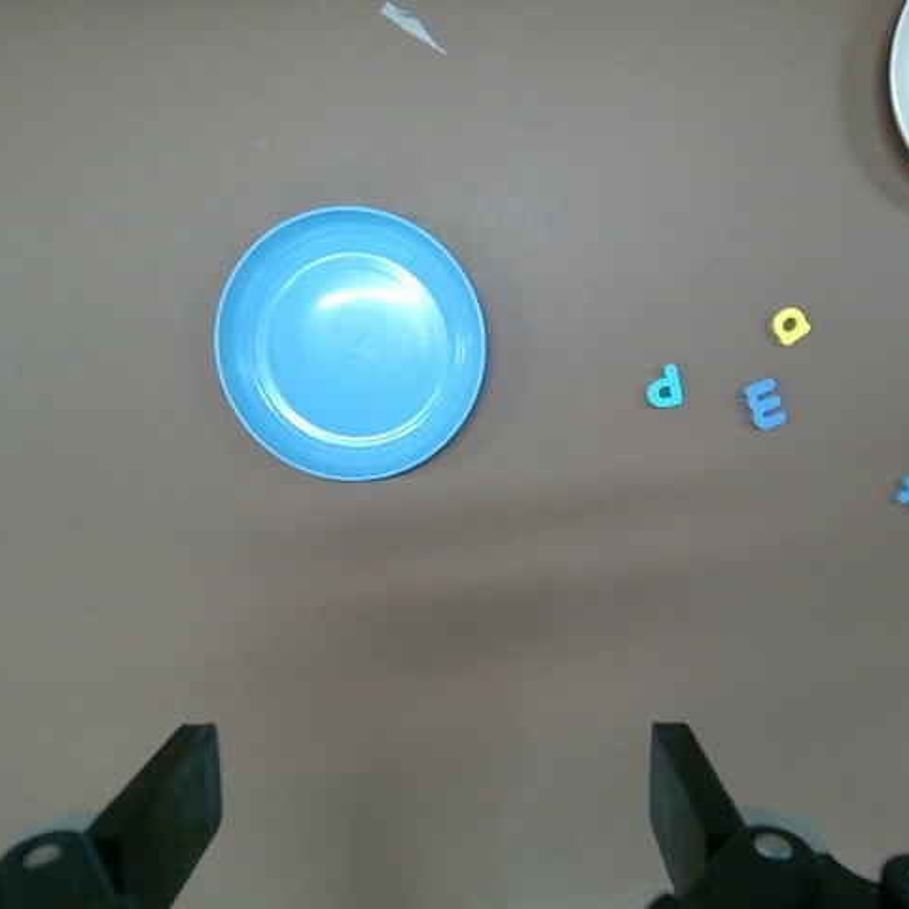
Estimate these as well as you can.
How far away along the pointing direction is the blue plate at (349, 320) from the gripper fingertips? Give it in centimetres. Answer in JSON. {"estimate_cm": 40}
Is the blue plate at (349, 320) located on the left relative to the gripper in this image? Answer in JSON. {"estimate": true}
